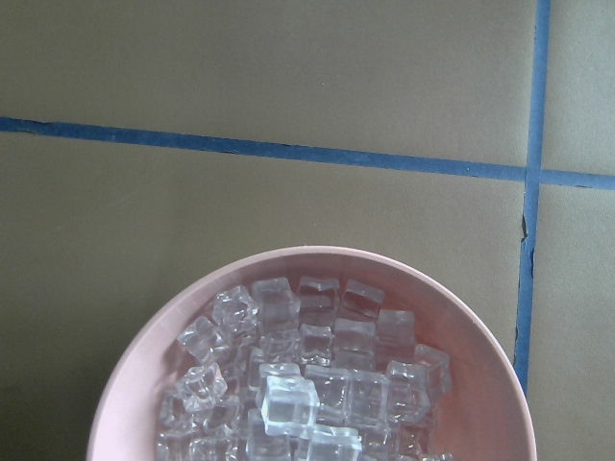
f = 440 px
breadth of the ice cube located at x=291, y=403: 3 centimetres
